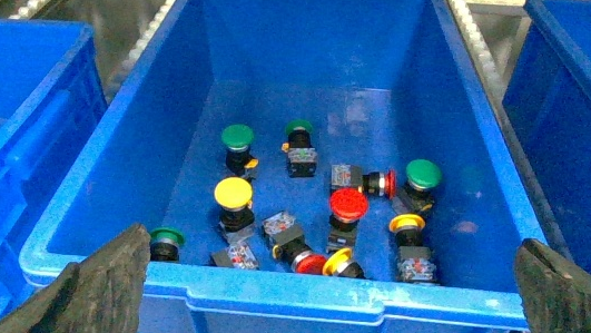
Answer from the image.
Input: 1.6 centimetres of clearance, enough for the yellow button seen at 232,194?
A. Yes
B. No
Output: B.
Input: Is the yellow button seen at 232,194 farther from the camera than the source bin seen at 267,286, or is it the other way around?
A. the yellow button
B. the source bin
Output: A.
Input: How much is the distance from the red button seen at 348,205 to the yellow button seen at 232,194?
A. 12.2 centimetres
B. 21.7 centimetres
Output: A.
